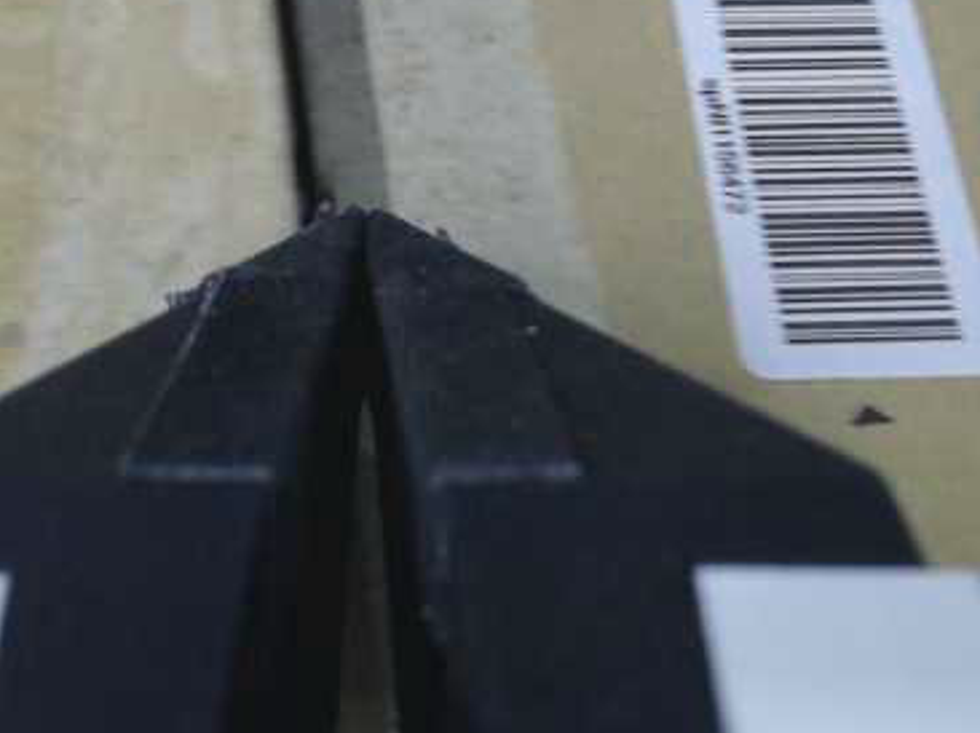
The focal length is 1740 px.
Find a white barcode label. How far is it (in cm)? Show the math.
Location: (831, 159)
Edge pixels: (708, 190), (952, 141)
Span in the image = sqrt((952 - 708)^2 + (190 - 141)^2) = 249 px
Actual span ≈ 2.5 cm
Depth = focal length * actual span / span in the image = 1740 * 2.5 / 249 = 17.5 cm
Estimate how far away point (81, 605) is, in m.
0.073
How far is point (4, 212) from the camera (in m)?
0.159
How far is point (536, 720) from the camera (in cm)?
6.8
